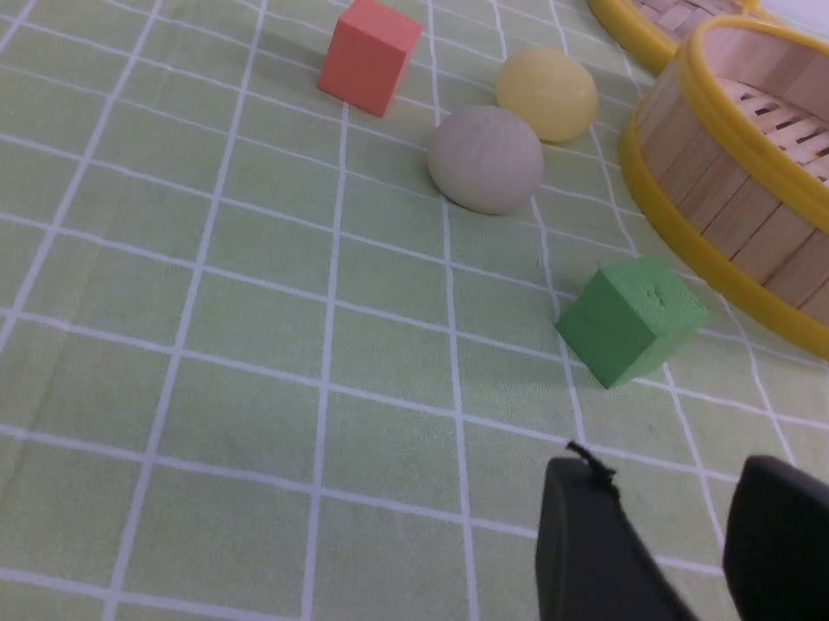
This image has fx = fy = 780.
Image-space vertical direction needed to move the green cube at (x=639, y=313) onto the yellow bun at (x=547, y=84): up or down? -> up
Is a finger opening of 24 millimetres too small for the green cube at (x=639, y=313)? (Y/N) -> Y
